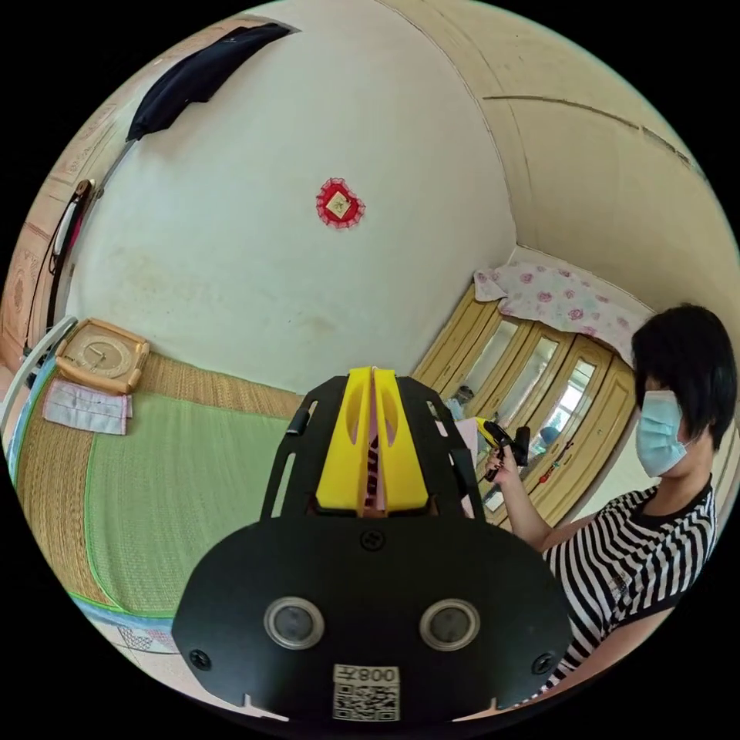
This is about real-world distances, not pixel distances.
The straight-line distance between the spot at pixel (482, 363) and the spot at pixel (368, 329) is 97.2 centimetres.
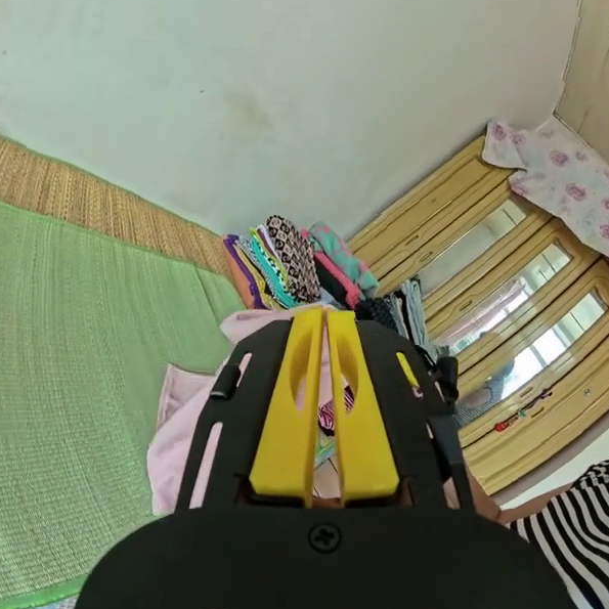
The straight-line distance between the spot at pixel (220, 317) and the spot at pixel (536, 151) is 193.8 centimetres.
